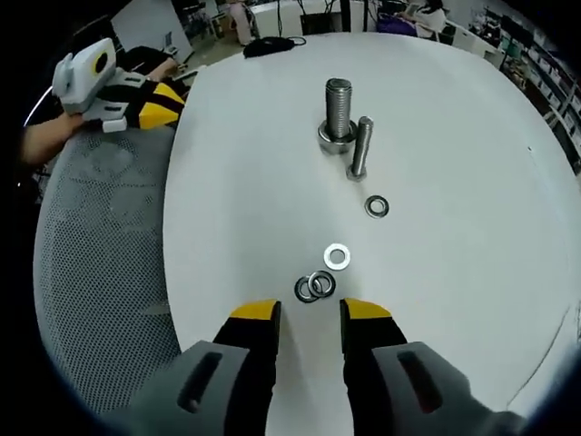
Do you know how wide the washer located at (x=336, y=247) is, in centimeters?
1.8 cm.
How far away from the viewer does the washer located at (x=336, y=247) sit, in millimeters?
137 mm.
